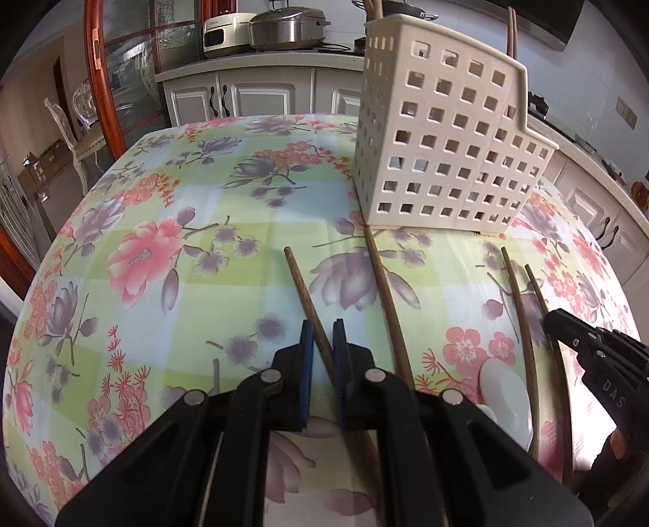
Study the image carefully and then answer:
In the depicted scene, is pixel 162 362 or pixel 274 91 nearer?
pixel 162 362

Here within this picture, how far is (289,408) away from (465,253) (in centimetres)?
17.6

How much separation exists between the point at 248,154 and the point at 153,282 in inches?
7.17

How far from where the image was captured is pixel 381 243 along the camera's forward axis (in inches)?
7.05

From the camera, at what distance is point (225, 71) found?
2.015ft

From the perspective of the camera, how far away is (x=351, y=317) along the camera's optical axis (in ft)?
0.464

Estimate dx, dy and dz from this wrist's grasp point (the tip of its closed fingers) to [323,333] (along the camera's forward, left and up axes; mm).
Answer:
(3, -1, -2)

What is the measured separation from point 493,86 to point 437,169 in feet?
0.232

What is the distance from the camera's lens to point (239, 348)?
0.125m

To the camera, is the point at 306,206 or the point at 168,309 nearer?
the point at 168,309

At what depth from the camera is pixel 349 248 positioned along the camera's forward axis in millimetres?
174

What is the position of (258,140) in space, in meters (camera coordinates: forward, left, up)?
(0.283, 0.082, 0.161)

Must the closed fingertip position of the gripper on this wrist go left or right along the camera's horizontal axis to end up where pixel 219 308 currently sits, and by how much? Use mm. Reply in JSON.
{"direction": "left", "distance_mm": 62}

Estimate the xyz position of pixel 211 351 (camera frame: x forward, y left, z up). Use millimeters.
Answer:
(123, 62, -47)

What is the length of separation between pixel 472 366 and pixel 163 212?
270mm

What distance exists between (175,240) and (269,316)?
4.07 inches

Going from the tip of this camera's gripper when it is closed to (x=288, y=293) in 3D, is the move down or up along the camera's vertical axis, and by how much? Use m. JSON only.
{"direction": "up", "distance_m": 0.019}

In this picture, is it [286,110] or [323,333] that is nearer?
[323,333]

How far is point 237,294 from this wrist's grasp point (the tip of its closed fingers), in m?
0.058

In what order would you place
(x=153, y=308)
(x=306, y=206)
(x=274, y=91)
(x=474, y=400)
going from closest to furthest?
(x=474, y=400) < (x=153, y=308) < (x=306, y=206) < (x=274, y=91)

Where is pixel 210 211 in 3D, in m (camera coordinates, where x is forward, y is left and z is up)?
(0.193, 0.095, 0.046)

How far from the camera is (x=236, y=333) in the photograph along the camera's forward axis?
0.131 m

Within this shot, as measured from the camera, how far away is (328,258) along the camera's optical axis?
167 millimetres

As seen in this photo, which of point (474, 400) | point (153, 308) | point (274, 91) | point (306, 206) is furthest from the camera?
point (274, 91)

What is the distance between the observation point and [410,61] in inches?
3.41

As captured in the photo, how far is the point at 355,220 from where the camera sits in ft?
0.631

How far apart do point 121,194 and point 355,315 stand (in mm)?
290
